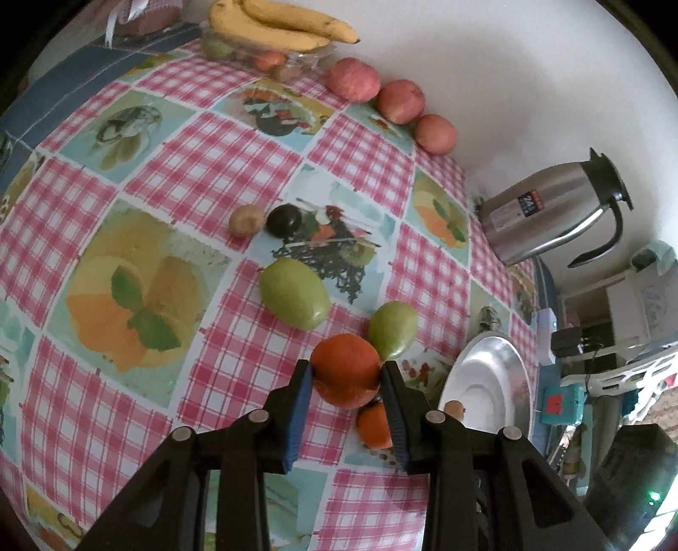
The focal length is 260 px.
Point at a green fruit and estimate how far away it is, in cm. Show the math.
Position in the image: (295, 295)
Endpoints: (267, 267), (322, 321)
Apparent span = sqrt((322 - 267)**2 + (321 - 267)**2) = 77 px
True span ~ 5.0 cm
Depth = focal length * true span / apparent span = 260 * 5.0 / 77 = 16.9 cm
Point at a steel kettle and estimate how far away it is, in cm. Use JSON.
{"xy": [556, 203], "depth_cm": 28.1}
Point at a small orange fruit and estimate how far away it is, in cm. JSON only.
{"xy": [344, 362], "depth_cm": 11.9}
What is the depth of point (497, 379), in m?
0.298
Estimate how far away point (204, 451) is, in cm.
6.3
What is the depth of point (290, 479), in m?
0.153
